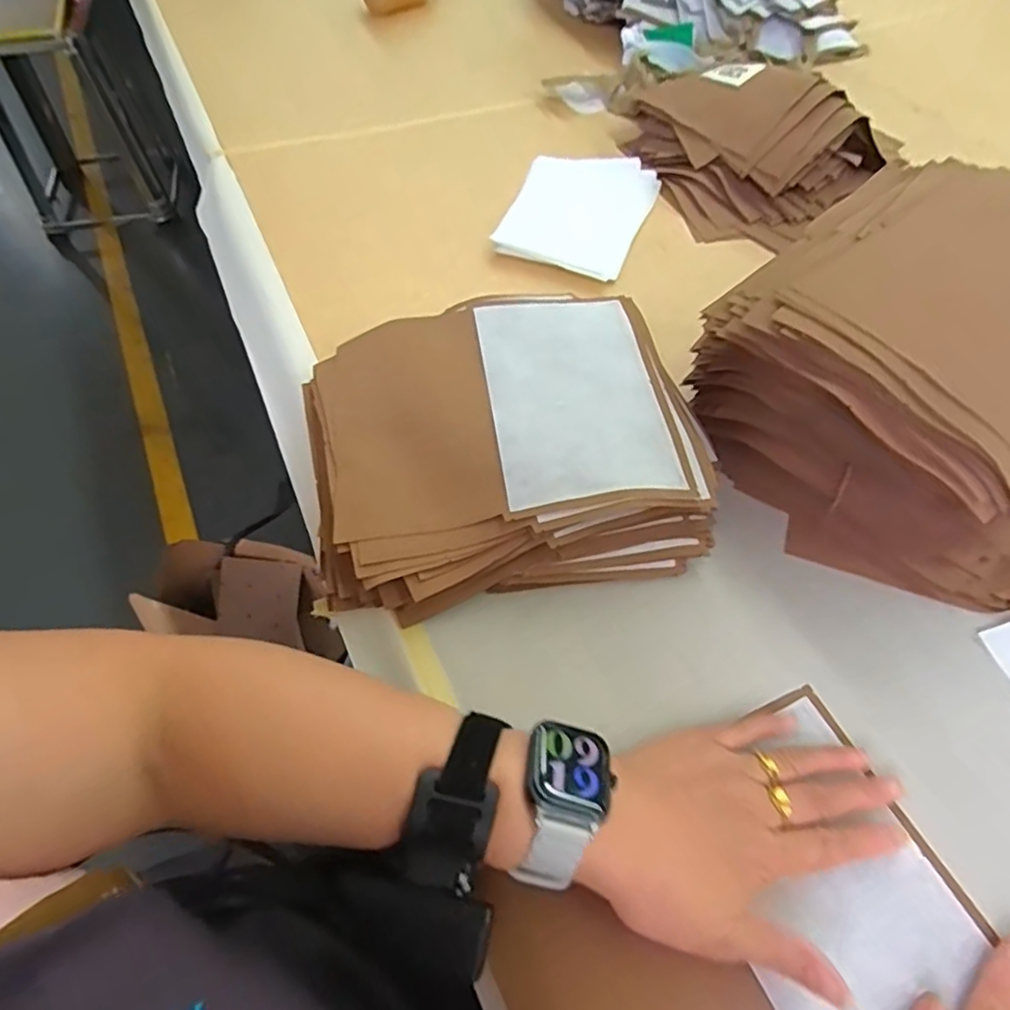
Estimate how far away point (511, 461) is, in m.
0.407
